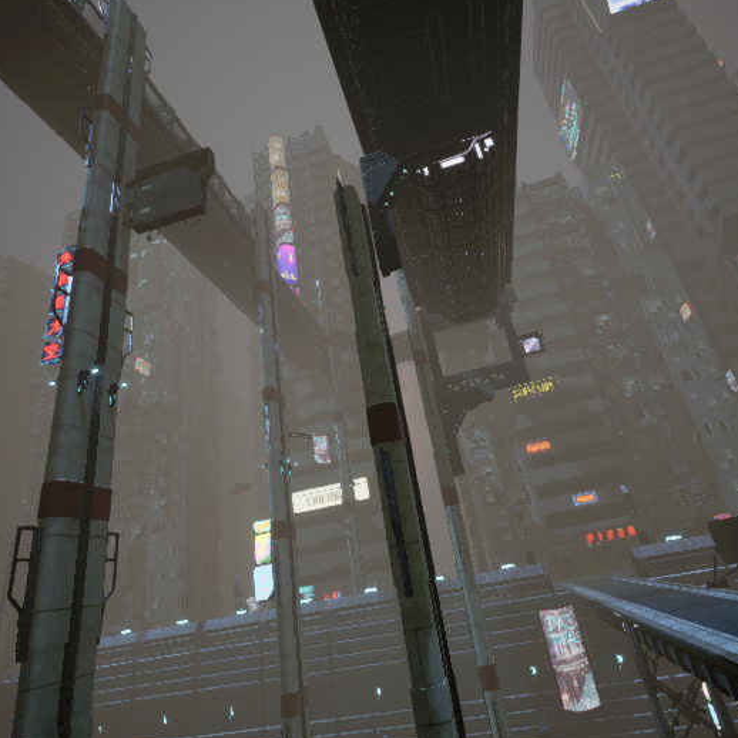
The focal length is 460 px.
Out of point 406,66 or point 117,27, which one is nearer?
point 406,66

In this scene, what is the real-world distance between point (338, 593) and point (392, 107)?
46658mm

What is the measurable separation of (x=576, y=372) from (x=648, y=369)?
8.49 metres

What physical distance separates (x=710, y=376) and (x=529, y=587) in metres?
32.0

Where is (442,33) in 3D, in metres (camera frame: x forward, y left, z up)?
(13.63, -2.18, 9.87)

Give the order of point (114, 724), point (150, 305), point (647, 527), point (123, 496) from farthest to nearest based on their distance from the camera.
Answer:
point (150, 305) > point (123, 496) > point (647, 527) > point (114, 724)

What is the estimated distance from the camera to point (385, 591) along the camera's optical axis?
37409 millimetres

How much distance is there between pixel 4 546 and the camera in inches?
2939

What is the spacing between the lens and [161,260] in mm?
78677

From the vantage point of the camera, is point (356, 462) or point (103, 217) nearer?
point (103, 217)

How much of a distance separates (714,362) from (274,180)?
65.2 metres

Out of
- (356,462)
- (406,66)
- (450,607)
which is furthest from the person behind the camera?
(356,462)

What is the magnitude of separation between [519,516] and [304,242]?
49.1 metres

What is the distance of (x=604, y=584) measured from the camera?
103 ft

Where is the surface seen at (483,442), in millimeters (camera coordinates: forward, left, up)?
(50071, -12795, -8199)

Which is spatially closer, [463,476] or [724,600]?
[724,600]

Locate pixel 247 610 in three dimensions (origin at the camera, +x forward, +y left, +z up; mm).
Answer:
(40885, 10925, -21792)

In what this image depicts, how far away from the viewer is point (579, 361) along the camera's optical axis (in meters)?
49.2

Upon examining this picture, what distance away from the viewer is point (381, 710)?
33.8 metres

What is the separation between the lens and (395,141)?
16712 mm

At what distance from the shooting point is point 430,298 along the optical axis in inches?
1038

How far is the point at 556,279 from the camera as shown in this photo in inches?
2236

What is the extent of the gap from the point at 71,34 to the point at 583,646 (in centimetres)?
4742
